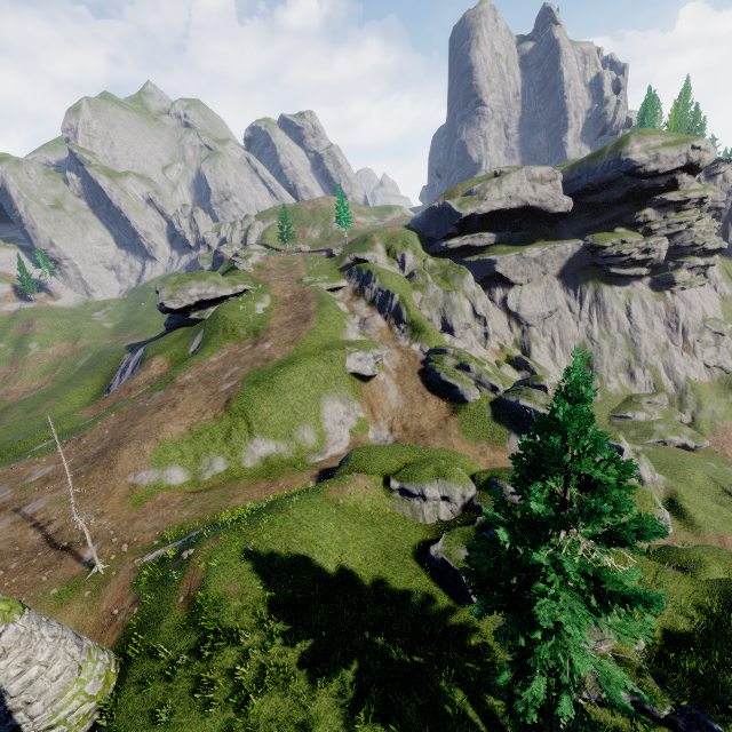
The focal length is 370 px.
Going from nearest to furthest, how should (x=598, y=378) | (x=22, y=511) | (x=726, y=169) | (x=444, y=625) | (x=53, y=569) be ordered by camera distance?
1. (x=444, y=625)
2. (x=53, y=569)
3. (x=22, y=511)
4. (x=598, y=378)
5. (x=726, y=169)

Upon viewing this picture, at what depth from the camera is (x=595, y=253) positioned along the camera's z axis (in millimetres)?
62625

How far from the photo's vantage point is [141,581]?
60.3ft

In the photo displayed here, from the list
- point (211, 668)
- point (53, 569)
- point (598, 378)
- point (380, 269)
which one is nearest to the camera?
point (211, 668)

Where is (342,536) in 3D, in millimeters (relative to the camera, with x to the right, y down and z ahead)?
(-1223, 8920, 19094)

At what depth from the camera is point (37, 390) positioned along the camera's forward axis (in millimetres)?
63938

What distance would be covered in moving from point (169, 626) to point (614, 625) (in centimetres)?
1658

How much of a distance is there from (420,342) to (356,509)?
2592 centimetres

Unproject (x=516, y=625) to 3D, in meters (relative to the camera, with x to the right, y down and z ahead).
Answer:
(3.84, 6.62, 9.35)

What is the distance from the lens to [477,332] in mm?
56281

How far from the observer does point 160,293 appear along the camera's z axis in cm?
5381

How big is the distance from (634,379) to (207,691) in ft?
229

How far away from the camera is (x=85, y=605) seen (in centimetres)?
1802

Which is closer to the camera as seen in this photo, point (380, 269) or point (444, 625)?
point (444, 625)

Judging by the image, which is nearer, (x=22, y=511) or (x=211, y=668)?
(x=211, y=668)

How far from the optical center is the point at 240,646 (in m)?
14.1

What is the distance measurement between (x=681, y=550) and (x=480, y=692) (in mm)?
14278

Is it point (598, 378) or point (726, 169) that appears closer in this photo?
point (598, 378)

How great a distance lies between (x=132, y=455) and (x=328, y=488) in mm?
16426

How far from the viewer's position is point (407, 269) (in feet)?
209

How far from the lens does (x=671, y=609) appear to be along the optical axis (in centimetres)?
1516

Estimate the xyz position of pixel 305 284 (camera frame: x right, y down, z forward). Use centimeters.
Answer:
(-912, -1241, 5556)

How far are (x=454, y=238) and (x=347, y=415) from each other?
44.7 metres
